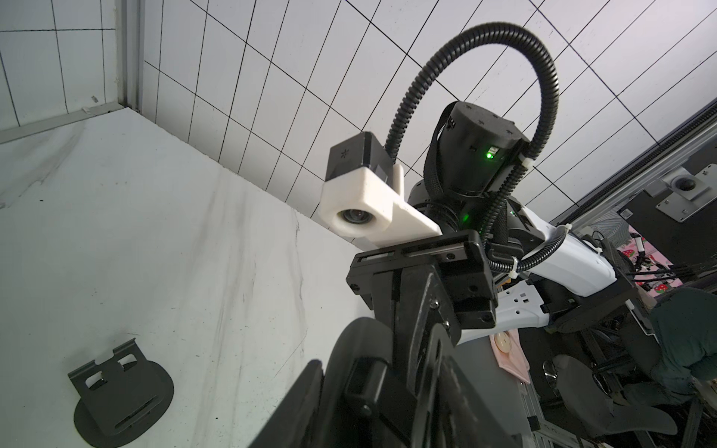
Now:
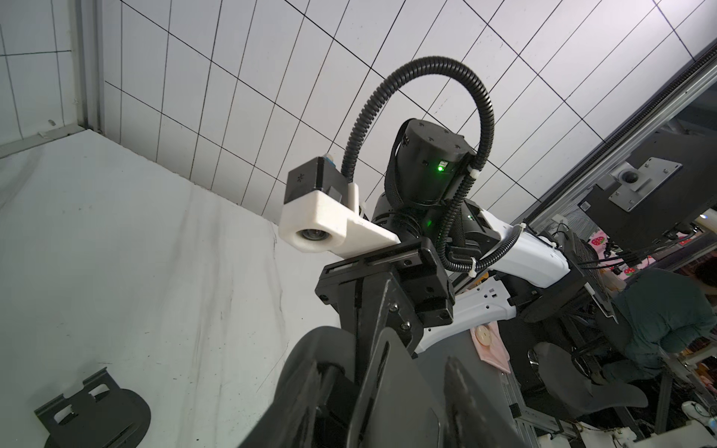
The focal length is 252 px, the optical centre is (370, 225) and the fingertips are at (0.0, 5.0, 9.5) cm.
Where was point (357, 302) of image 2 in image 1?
[395, 295]
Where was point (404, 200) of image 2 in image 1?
[444, 190]
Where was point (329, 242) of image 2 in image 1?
[372, 226]
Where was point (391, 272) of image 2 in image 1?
[433, 265]
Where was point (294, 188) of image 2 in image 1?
[337, 164]
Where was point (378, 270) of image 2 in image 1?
[418, 262]
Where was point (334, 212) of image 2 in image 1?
[380, 193]
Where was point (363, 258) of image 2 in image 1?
[400, 249]
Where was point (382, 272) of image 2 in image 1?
[423, 265]
